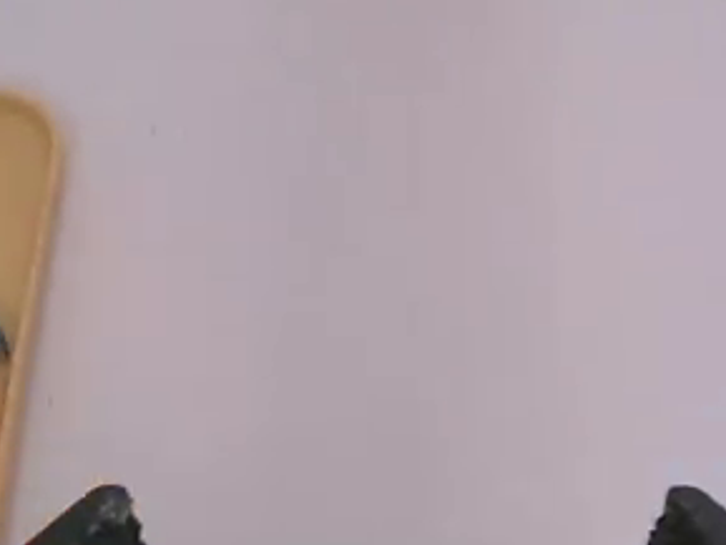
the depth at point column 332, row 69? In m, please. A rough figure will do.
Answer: approximately 0.40m
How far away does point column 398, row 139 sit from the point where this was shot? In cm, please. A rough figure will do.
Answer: approximately 38cm
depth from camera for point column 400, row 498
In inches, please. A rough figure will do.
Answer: approximately 12in
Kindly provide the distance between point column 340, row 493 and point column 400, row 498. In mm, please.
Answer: approximately 19mm
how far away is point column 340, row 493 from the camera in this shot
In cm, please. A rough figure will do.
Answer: approximately 31cm
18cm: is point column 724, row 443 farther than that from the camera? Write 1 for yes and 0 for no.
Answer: 1
